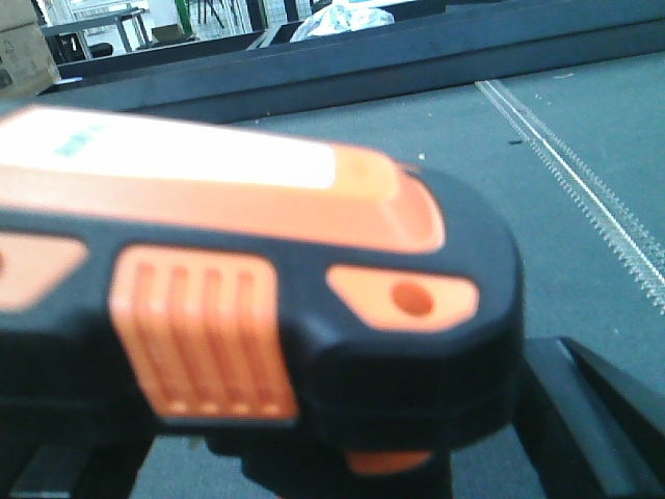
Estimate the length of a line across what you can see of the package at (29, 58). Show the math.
True size ≈ 13.2 cm
Endpoints: (29, 25), (29, 96)
Size in the image = 96 - 25 = 71 px
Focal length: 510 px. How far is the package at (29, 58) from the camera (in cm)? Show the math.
Distance from the camera = focal length * true size / size in the image = 510 * 13.2 / 71 = 94.8 cm
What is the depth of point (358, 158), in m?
0.10
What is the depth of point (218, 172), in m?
0.09
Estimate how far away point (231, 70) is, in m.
0.69
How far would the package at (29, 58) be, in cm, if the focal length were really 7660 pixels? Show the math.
Distance from the camera = focal length * true size / size in the image = 7660 * 13.2 / 71 = 1424.1 cm
